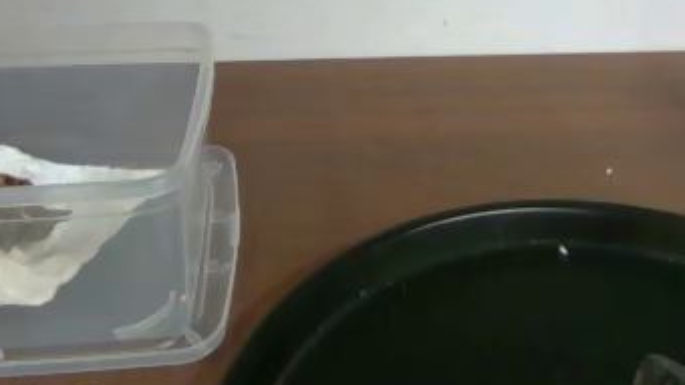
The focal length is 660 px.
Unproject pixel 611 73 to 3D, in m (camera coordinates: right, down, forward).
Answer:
(0.244, -0.109, 0.599)

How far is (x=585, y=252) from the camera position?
0.39m

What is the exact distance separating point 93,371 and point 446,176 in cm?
26.0

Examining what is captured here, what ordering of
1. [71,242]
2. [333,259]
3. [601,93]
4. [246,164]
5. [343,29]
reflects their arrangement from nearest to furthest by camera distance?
[71,242]
[333,259]
[246,164]
[601,93]
[343,29]

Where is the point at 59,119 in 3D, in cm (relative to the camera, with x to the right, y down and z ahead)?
(-19.5, -5.0, 44.0)

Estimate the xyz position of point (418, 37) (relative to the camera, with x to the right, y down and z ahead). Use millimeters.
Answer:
(71, -147, 616)

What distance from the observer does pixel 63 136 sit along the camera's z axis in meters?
0.45

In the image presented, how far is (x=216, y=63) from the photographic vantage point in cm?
61.1

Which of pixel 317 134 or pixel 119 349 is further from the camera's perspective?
pixel 317 134

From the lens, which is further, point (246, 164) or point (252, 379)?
point (246, 164)

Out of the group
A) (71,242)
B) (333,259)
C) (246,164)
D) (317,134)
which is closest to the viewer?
(71,242)

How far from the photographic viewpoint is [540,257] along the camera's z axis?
0.38 meters

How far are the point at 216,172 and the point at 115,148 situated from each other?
0.08 m

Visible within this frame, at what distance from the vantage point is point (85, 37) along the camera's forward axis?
23.08 inches

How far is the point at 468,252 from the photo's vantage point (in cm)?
38.2

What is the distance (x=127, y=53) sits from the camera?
41.9 centimetres

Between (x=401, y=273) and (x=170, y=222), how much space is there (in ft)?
0.47

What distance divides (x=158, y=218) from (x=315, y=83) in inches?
13.00

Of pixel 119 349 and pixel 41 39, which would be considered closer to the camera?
pixel 119 349

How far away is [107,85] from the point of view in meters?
0.43

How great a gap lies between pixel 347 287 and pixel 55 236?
0.15 meters

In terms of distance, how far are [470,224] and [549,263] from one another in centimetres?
4.8

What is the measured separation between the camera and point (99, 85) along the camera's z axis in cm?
42.8
